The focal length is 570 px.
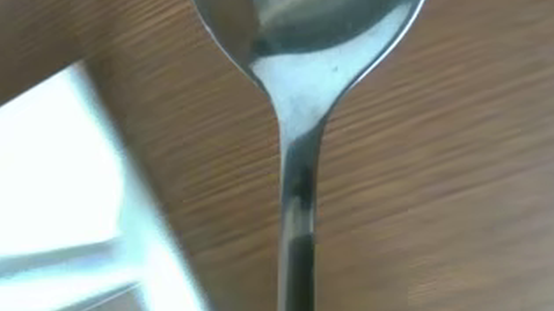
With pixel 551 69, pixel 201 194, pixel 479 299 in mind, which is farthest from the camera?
pixel 201 194

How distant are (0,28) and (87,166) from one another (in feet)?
0.224

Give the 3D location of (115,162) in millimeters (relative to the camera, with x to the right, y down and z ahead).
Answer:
(-69, 3, 246)

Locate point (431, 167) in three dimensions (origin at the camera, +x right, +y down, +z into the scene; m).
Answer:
(0.058, 0.005, 0.211)

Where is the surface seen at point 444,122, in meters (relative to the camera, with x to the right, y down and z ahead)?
(0.061, -0.012, 0.206)

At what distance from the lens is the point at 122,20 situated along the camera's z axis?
0.231m

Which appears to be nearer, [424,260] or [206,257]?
[424,260]

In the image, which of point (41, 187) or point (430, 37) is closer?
point (430, 37)

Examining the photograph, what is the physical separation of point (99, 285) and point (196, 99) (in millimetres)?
100

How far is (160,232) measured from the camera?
0.812 feet

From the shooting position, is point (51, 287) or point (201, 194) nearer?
point (201, 194)

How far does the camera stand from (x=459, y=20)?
0.197 metres

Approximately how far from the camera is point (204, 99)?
0.229 meters

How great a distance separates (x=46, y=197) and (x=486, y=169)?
0.187 metres

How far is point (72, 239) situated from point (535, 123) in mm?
198

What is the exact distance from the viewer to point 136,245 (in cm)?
25.1

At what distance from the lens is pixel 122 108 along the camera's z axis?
0.787 ft

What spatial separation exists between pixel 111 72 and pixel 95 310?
0.110 metres

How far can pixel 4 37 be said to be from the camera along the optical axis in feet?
0.813

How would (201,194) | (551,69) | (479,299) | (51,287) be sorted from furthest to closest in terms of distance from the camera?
(51,287) > (201,194) > (479,299) > (551,69)

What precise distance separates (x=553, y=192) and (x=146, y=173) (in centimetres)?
16.0

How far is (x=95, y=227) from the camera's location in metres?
0.254

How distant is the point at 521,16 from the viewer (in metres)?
0.192
